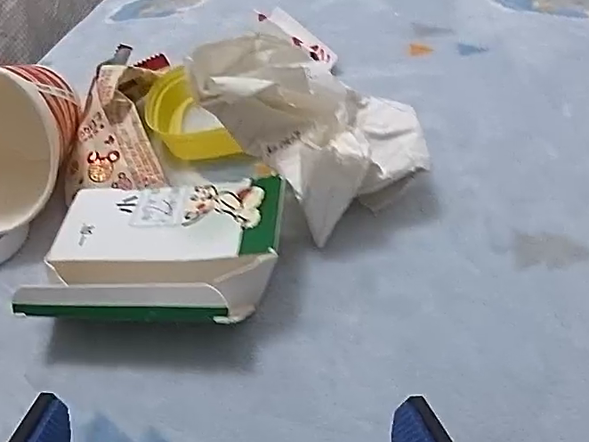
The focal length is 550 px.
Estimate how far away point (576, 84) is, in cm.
22.7
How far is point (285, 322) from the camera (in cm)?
17.6
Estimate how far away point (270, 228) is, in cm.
16.6
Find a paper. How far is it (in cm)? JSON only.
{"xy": [342, 145], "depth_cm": 17.7}
